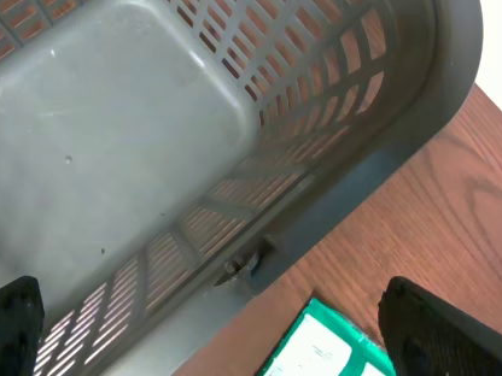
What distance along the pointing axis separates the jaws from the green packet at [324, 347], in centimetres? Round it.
21 cm
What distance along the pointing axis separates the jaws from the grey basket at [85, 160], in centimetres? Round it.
29 cm
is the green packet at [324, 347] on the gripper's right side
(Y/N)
Y
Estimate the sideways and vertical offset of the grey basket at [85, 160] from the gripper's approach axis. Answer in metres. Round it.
left by 0.13 m, down by 0.11 m
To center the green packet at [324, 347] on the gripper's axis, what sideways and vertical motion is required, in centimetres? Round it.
right by 12 cm, down by 28 cm
